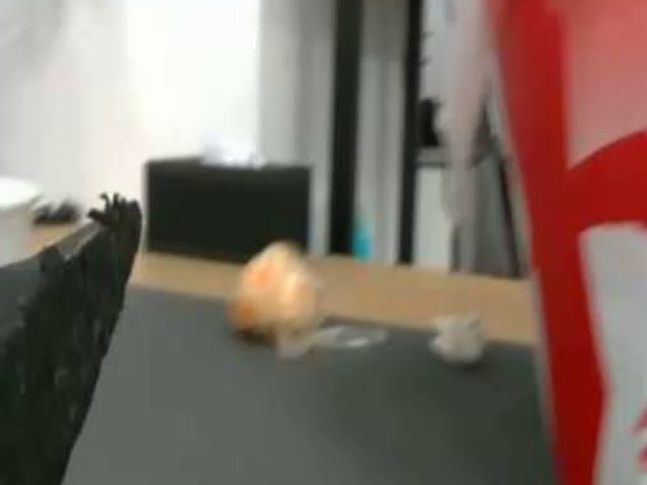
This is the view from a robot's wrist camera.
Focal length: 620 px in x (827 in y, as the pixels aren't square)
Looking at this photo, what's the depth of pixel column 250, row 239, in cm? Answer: Roughly 79.8cm from the viewpoint.
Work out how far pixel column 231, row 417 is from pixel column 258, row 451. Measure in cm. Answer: approx 4.3cm
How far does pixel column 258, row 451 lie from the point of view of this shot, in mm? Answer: Roughly 378mm from the viewpoint.
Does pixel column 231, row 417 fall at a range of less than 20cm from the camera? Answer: no
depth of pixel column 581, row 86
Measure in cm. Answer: It's 24.5cm away.
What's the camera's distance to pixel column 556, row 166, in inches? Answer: Close to 10.3in.
